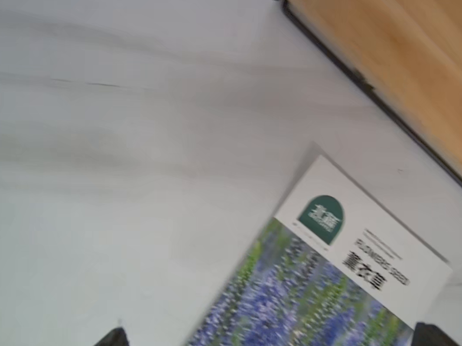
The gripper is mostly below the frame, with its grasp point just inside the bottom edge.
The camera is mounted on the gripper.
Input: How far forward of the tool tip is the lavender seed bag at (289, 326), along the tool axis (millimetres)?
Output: Approximately 50 millimetres.
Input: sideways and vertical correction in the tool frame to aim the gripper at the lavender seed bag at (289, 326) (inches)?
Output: 0.7 inches right; 2.5 inches down.
